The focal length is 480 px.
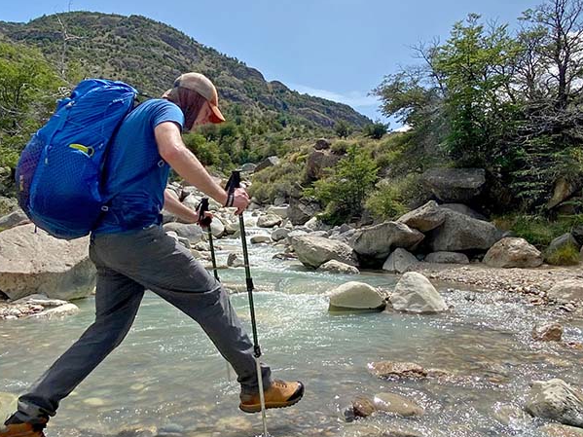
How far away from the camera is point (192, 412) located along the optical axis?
12.9 feet

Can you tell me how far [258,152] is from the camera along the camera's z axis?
58092mm

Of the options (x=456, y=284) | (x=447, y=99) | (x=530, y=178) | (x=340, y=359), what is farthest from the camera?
(x=447, y=99)

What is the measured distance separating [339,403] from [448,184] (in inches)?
497

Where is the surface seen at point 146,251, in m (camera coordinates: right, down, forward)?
(-0.82, 0.19, 2.87)

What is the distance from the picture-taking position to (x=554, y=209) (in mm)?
13170

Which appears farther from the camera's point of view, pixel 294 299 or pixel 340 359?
pixel 294 299

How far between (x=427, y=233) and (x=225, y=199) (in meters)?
11.2

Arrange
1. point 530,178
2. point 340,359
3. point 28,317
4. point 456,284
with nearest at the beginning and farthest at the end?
point 340,359 < point 28,317 < point 456,284 < point 530,178

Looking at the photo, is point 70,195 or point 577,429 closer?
point 70,195

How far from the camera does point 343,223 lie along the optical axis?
62.2 feet

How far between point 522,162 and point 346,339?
11455mm

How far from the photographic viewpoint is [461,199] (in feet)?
50.2

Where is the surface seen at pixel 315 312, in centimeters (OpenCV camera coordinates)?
(42, 149, 761)

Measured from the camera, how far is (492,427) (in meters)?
3.46

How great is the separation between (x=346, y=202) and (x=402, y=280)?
11.0 m

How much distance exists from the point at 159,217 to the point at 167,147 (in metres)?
0.52

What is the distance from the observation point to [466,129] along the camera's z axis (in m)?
15.9

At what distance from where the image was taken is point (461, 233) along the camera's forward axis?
12.7 metres

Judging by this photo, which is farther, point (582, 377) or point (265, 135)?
point (265, 135)

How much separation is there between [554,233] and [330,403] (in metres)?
10.4

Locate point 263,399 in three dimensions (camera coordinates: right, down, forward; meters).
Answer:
(-0.17, 1.23, 3.32)

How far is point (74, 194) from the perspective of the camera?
272 cm
